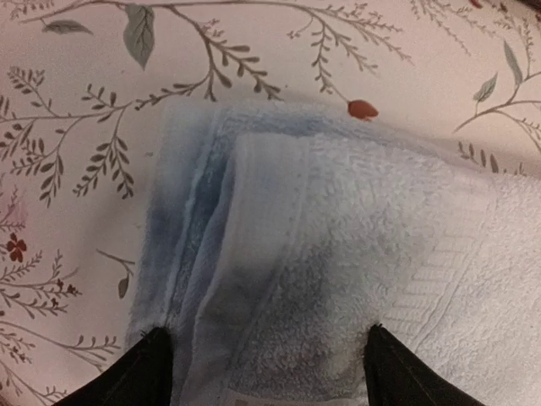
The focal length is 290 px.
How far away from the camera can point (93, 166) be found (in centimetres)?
10.0

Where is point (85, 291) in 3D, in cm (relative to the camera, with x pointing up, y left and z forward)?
(-3.8, 7.4, 9.7)

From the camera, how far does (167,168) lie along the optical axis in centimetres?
10.0

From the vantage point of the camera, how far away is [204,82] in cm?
10.2

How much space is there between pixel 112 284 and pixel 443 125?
14.8cm

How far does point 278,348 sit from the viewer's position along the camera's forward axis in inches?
3.58

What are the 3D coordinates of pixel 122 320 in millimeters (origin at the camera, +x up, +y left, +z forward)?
(-48, 57, 97)

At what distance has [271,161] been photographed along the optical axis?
0.305 ft

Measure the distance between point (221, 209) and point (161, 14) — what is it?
0.09 m

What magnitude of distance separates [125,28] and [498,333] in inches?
8.40

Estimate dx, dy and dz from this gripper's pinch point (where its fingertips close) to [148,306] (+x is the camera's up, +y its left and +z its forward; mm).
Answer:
(11, 46, 4)

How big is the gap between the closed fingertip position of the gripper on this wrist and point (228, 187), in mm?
57

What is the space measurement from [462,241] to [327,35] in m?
0.10

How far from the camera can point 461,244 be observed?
91mm

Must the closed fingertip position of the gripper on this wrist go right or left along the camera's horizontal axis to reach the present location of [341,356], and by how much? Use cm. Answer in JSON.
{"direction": "right", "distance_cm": 2.6}

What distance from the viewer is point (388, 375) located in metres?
0.07

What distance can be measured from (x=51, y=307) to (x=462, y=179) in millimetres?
179

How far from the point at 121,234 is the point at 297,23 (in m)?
0.11

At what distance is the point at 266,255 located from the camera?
9.2 cm

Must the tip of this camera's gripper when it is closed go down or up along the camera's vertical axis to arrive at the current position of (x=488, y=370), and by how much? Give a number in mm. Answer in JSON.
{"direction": "down", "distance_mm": 27}

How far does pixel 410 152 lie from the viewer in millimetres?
95

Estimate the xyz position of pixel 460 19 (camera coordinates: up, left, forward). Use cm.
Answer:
(9.3, -9.9, 10.6)
